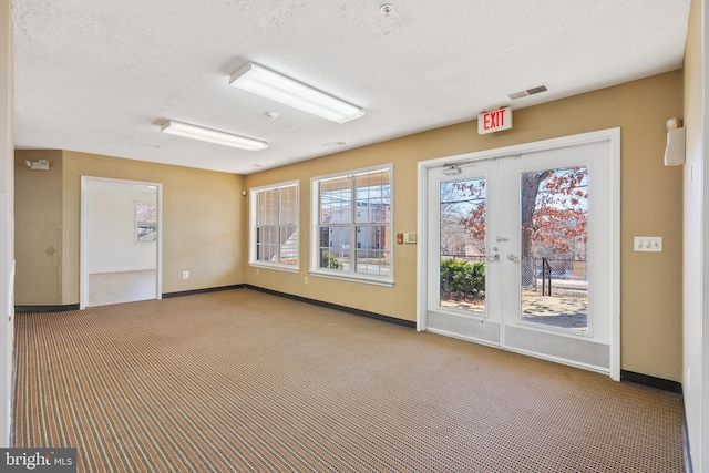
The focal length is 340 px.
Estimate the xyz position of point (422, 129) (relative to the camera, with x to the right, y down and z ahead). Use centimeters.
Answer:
(84, -133, 420)

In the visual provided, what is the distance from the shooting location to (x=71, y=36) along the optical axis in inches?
86.7

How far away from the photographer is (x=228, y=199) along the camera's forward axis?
24.0 ft

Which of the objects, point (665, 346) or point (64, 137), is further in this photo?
point (64, 137)

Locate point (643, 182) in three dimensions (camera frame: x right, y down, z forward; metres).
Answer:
(2.35, -0.44, 2.76)

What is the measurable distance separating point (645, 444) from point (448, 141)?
126 inches

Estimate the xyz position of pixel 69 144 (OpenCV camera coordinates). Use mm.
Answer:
(-4184, -1348, 4980)

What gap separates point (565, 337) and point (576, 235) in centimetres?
97

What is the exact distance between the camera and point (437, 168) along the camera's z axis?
4246 millimetres

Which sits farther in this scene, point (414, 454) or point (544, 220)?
point (544, 220)

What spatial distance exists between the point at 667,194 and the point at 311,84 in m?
3.00

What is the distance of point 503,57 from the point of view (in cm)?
247

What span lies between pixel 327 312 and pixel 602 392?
351 centimetres

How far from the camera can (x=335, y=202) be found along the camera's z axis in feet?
18.5

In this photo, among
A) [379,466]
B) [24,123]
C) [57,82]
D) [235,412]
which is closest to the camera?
[379,466]

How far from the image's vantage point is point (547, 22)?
207cm

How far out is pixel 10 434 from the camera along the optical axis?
78.7 inches

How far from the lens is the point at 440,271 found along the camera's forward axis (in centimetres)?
423

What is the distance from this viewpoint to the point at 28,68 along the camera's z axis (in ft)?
8.60

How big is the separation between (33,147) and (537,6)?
6.73m

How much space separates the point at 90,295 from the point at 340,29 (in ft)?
23.6

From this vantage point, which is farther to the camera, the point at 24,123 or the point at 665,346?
the point at 24,123

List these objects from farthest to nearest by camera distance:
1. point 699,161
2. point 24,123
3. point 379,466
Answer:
point 24,123
point 379,466
point 699,161
